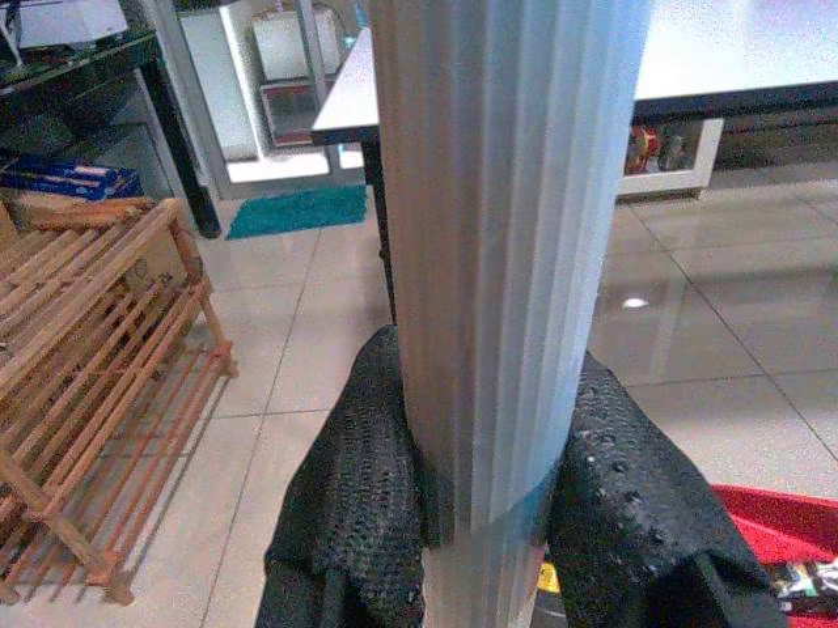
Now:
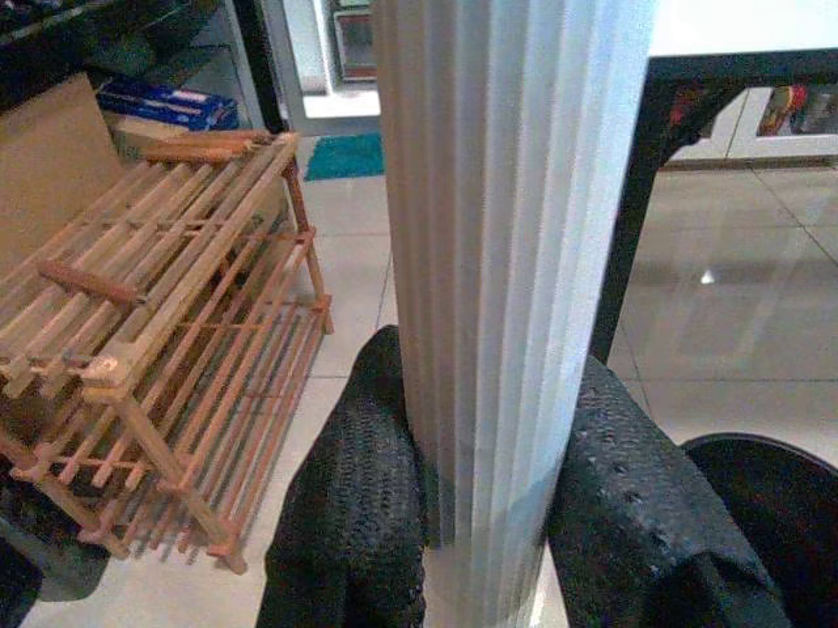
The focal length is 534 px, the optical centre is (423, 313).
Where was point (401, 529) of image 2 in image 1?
on the gripper
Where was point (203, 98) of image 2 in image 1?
[103, 171]
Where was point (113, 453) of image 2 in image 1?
out of view
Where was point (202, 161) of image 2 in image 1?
[88, 226]
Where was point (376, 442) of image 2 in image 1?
on the gripper
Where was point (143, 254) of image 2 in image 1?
[17, 309]
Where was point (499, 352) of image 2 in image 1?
moved
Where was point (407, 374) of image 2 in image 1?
on the gripper
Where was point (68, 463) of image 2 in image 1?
out of view
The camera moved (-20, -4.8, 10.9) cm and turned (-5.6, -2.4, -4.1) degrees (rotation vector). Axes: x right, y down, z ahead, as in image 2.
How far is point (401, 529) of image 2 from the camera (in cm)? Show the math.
Same point in image 1: it moves with the camera, so can't triangulate
Depth by eye ≈ 5.7 cm
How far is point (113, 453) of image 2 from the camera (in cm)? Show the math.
Same point in image 1: out of view, so can't triangulate
Depth by eye ≈ 67.8 cm
